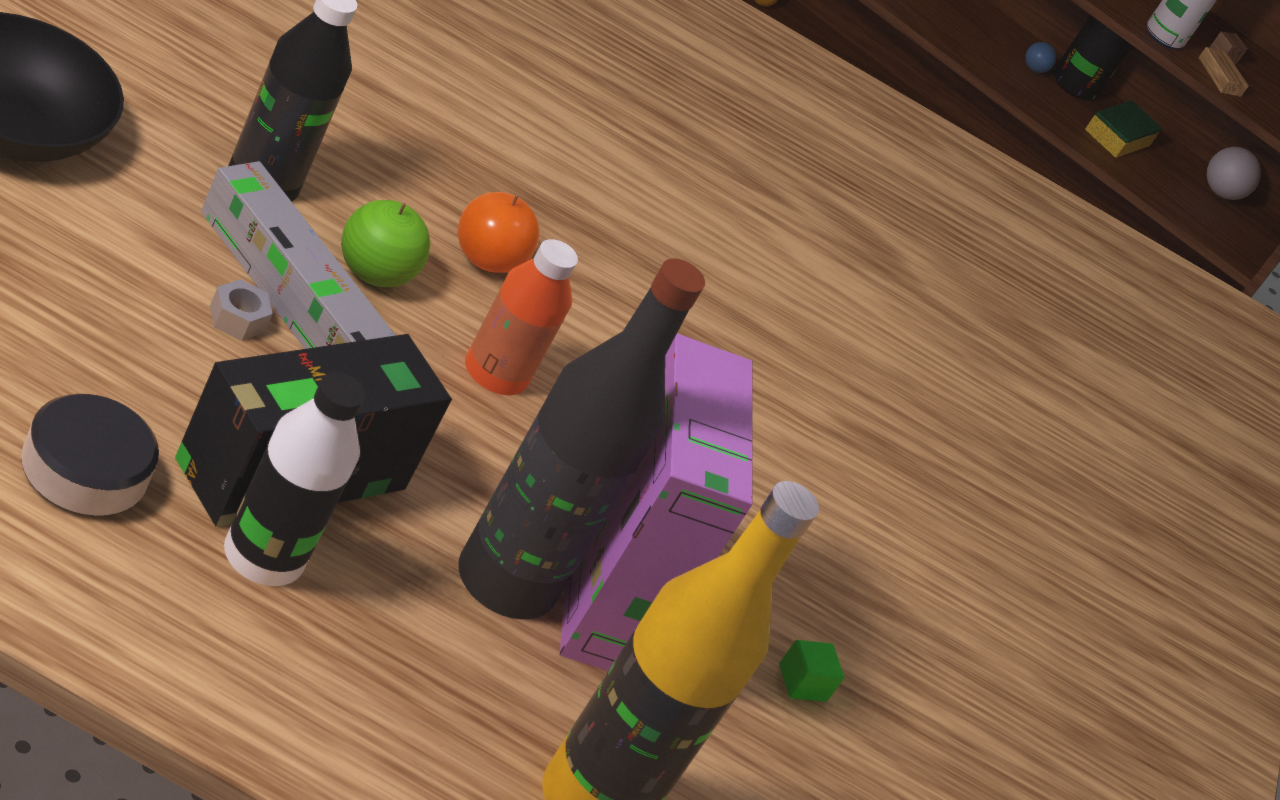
lens-to-block at pixel [811, 670] distance ... 170 cm
camera range to the bottle at pixel [577, 457] ... 156 cm
depth reading for point [261, 328] ... 175 cm
closest to lens, point [23, 102] or point [321, 505] ... point [321, 505]
3D dist the bottle at pixel [577, 457] to the block at pixel [811, 670] ... 27 cm
